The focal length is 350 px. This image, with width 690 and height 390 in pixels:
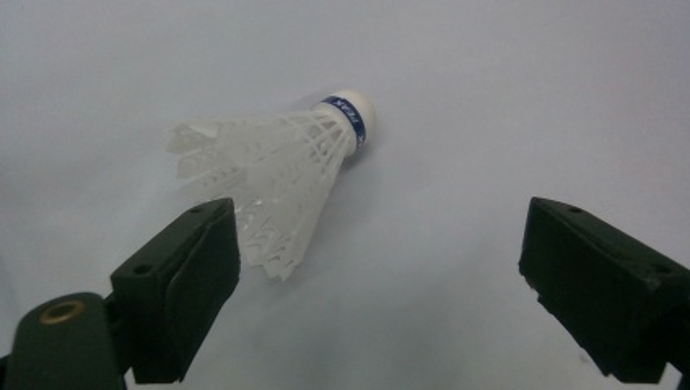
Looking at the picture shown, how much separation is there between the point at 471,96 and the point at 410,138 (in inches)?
1.71

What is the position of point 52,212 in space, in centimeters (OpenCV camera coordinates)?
(-11.7, 0.7, 14.0)

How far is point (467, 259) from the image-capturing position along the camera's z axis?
0.526ft

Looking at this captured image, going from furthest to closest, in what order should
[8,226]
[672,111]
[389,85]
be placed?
[672,111] → [389,85] → [8,226]

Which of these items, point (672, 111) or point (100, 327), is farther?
point (672, 111)

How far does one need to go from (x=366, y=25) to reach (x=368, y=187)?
91 mm

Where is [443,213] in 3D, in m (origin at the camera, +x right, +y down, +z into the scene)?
(0.046, 0.009, 0.165)

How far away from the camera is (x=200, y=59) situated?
6.59 inches

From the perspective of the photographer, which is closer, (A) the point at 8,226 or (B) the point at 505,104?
(A) the point at 8,226

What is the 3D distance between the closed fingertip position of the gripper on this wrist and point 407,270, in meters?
0.052

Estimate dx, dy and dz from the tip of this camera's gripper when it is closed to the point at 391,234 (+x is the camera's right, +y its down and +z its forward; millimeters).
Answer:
(11, 10, 45)

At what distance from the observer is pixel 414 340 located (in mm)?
147

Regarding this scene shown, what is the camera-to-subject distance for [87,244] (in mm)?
138

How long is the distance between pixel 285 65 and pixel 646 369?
0.551 ft

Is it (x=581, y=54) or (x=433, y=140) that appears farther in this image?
(x=581, y=54)

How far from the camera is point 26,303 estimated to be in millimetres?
130

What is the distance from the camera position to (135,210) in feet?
0.474

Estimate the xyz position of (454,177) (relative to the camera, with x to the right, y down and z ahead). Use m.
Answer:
(0.053, -0.008, 0.171)

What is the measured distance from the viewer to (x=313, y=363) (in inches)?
5.47

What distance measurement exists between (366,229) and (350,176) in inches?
1.02

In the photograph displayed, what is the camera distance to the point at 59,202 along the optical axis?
0.463 feet

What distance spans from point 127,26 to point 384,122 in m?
0.131

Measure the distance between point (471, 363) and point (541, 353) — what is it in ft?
0.109

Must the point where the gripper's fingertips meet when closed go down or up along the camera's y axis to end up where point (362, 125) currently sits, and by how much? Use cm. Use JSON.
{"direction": "up", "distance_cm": 3.6}

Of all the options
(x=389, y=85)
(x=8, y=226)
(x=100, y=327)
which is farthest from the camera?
(x=389, y=85)

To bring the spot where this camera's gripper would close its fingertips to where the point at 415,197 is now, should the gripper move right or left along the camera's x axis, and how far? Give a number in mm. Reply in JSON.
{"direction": "right", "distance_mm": 23}

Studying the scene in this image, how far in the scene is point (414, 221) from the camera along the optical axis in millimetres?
161
